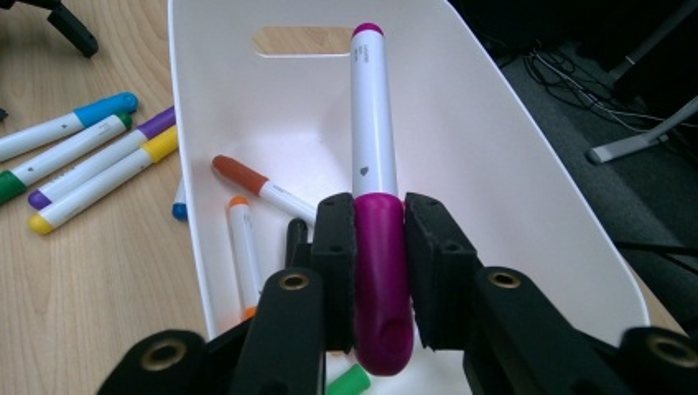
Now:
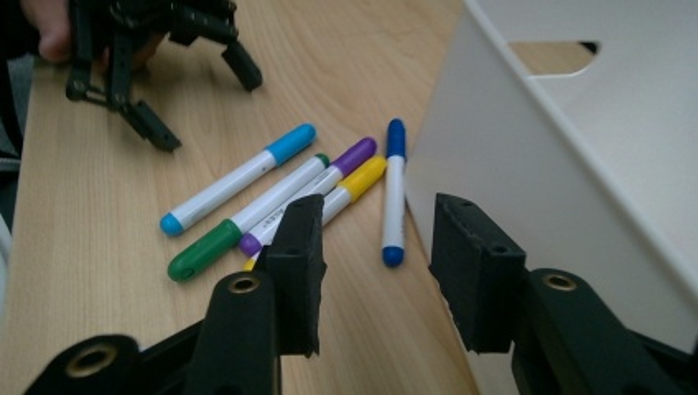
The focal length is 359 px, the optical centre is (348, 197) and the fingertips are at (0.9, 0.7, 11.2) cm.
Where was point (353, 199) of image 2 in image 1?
[156, 160]
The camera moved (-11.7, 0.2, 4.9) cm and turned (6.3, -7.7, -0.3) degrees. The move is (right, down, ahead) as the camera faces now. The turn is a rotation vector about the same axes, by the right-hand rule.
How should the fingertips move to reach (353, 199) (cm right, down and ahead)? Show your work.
Same point in image 1: (156, 160)
Lens distortion: small
With the camera's turn undone = (156, 160) rotated by (-6.3, 7.7, 0.3) degrees = (215, 200)
Shift in x = 215 − 353 = -138 px
Pixels from centre = 215 − 348 = -133 px
Depth = (focal length × move right − pixels from centre × move ahead) ÷ shift = (359 × (-11.7) − (-133) × 4.9) ÷ (-138) = (-4200.3 − (-651.7)) ÷ (-138) = -3548.6 ÷ (-138) = 25.7 cm
Right of the camera = (x − centre x) × depth ÷ focal length = (353 − 348) × 25.7 ÷ 359 = 0.4 cm
Down from the camera = (y − centre y) × depth ÷ focal length = (199 − 197) × 25.7 ÷ 359 = 0.1 cm
From the fingertips = (right, down, depth) − fingertips = (0.4, 0.1, 25.7) − (0.9, 0.7, 11.2) = (-0.5, -0.6, 14.5) cm
Between the fingers? no
